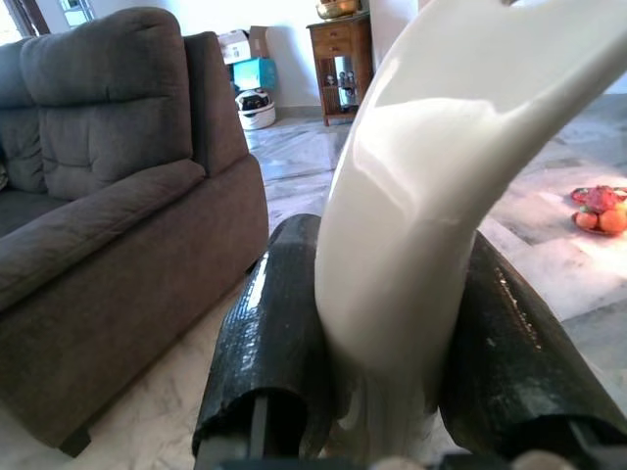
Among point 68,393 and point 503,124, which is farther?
point 68,393

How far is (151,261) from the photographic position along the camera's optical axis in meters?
1.005

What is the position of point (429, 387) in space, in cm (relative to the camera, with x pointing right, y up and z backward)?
(2.0, -2.7, -6.8)

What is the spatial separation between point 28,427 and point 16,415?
0.140 ft

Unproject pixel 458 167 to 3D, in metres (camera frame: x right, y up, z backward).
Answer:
(0.027, 0.011, -0.074)

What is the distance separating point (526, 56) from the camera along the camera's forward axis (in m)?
0.065

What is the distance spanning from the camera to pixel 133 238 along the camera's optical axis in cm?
95.9

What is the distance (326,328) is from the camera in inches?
2.63

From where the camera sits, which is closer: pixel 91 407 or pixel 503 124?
pixel 503 124

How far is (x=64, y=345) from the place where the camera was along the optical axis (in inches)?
34.61

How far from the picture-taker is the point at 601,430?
0.071 metres

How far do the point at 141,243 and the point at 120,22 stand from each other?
555mm

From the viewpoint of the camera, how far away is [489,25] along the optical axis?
0.071 meters

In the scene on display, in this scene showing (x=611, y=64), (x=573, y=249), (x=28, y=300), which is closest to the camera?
(x=611, y=64)

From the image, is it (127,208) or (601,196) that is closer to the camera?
(127,208)

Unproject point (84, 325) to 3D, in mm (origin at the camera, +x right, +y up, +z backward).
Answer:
(-514, -218, -902)

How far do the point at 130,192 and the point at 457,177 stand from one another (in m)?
1.022

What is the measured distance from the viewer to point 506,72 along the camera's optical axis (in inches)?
2.71

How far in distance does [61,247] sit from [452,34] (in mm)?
970

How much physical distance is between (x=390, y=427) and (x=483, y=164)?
0.161ft

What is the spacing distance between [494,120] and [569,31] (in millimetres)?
16

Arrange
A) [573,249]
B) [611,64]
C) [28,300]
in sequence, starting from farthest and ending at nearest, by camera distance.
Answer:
[573,249], [28,300], [611,64]

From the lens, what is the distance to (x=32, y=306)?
0.835m
